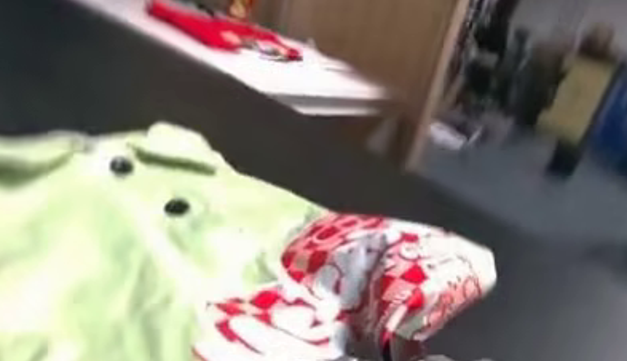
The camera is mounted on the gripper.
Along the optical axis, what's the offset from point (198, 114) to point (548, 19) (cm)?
about 642.5 centimeters
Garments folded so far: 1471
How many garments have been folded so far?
So far, 1471 garments have been folded.
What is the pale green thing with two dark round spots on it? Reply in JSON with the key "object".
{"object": "a pale green garment or piece of cloth with dark buttons"}
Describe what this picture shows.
A light green piece of clothing with dark buttons lies on a dark surface next to a red and white patterned cloth, with a white surface holding something red and a blurry room behind.
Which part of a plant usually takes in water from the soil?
The roots
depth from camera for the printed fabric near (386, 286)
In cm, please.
about 24.3 centimeters
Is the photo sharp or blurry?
The photo is rather blurry, especially in the background.
